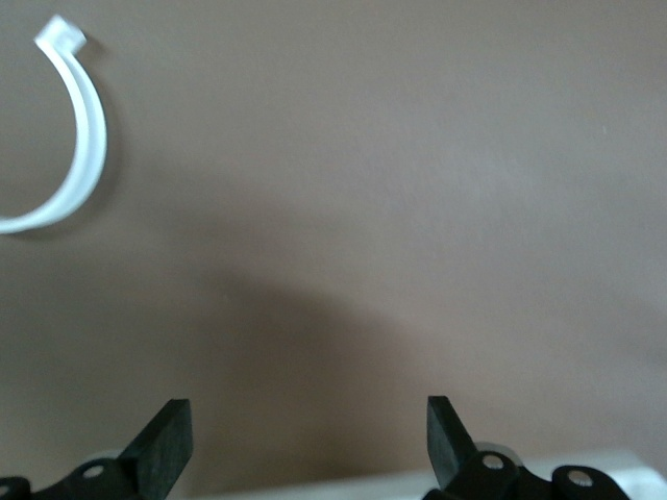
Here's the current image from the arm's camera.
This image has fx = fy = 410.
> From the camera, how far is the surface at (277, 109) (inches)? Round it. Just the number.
12
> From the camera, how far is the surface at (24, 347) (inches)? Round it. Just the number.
14
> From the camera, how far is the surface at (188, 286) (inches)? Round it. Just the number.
13
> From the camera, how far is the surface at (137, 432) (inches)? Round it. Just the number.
14
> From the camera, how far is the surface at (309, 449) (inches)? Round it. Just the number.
14
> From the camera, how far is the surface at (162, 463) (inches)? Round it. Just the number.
5
